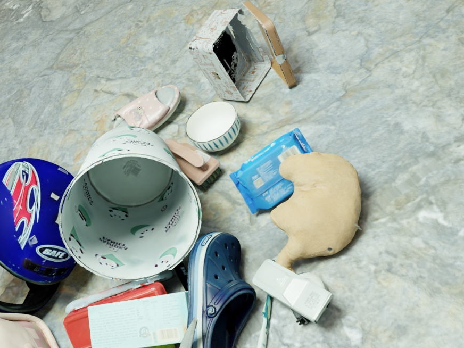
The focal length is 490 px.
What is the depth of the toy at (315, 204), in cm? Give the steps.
Edge pixels: (291, 156), (291, 270)
True size across the view: about 18.6 cm
Apparent size = 270 - 156 = 114 px
Depth = focal length * true size / apparent size = 490 * 18.6 / 114 = 79.9 cm
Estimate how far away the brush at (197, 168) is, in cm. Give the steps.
Edge pixels: (166, 139), (211, 185)
True size across the view: about 13.5 cm
Apparent size = sqrt((211 - 166)^2 + (185 - 139)^2) = 64 px
Depth = focal length * true size / apparent size = 490 * 13.5 / 64 = 103.4 cm
